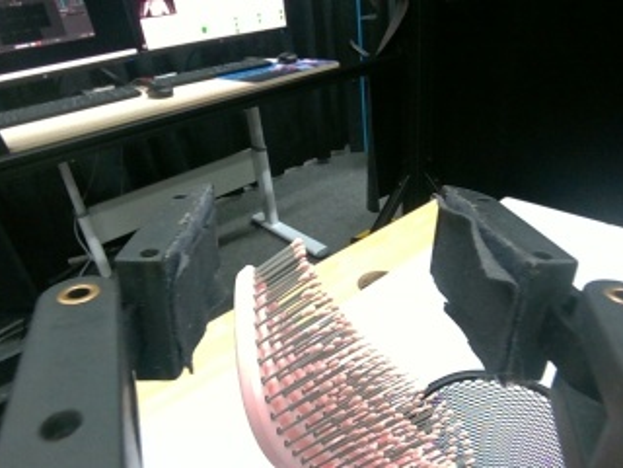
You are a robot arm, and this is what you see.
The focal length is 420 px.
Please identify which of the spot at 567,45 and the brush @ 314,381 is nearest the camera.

the brush @ 314,381

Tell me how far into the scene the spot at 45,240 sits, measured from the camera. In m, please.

1.673 metres

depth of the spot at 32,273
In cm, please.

167.3 centimetres

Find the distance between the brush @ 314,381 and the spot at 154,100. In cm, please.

125.4 centimetres

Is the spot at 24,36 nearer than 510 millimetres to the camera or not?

no

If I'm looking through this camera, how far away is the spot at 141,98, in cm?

124.9 centimetres

